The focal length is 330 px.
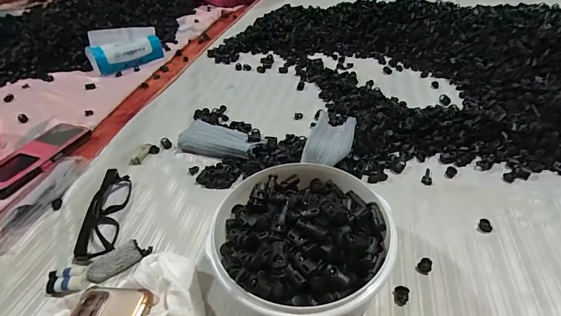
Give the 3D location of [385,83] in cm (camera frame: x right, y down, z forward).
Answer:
(20.2, -14.3, 63.2)

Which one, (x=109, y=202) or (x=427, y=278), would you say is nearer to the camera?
(x=427, y=278)

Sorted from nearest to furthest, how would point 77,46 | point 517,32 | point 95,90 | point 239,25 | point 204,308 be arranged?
point 204,308 → point 517,32 → point 95,90 → point 77,46 → point 239,25

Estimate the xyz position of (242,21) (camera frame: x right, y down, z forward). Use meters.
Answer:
(-0.119, -0.425, 1.008)

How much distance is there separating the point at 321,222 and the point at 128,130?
0.40 meters

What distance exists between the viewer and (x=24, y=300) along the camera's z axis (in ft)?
1.08

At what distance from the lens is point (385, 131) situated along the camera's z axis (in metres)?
0.47

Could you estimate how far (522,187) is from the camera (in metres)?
0.41

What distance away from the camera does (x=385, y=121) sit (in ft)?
1.58

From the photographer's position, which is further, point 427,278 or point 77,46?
point 77,46

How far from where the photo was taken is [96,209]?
398 millimetres

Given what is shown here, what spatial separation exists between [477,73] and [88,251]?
662mm

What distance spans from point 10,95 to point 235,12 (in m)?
0.68

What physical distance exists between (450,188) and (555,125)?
18.2 cm

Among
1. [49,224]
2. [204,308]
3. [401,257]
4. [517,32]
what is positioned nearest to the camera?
[204,308]

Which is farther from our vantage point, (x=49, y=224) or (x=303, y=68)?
(x=303, y=68)

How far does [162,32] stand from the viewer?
923 mm

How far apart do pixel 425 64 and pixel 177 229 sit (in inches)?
22.00

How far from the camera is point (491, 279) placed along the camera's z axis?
324 millimetres

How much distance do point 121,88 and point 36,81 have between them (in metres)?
0.24

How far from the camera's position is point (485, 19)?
0.67m

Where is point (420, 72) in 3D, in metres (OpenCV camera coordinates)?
(0.275, -0.168, 0.645)

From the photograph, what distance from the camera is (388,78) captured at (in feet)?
2.12
